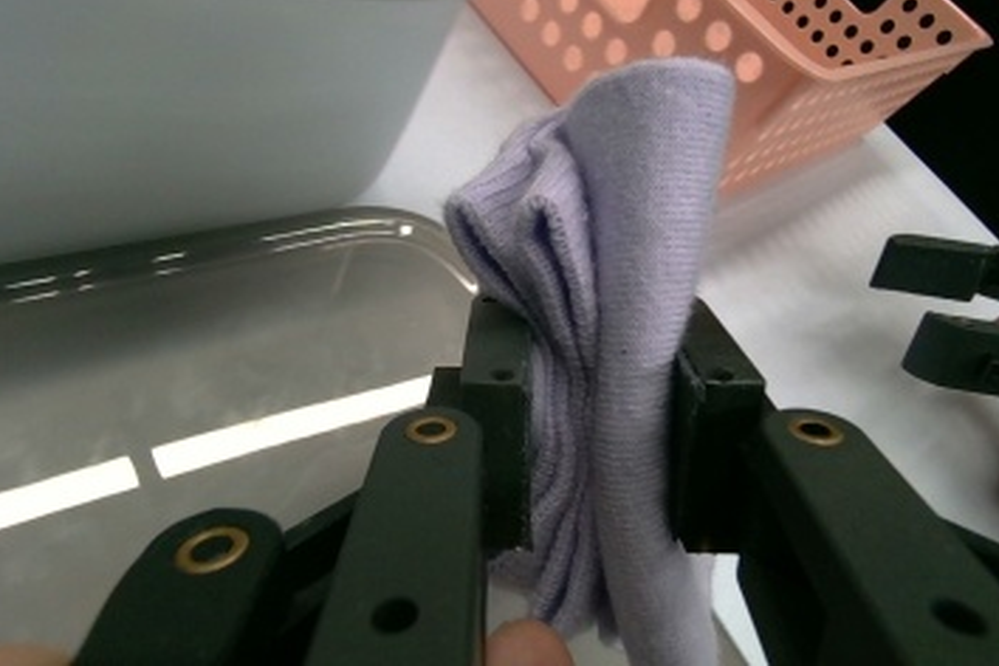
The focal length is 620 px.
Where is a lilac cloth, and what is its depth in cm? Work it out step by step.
Location: (577, 221)
Endpoints: (575, 631), (591, 84)
Size in the image = sqrt((591 - 575)^2 + (631 - 84)^2) = 547 px
Actual size ≈ 8.0 cm
Distance = focal length * actual size / size in the image = 620 * 8.0 / 547 = 9.1 cm
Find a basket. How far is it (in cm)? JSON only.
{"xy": [836, 52], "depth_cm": 42.5}
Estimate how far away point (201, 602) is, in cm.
5.2
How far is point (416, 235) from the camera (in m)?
0.19
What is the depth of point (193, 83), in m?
0.11
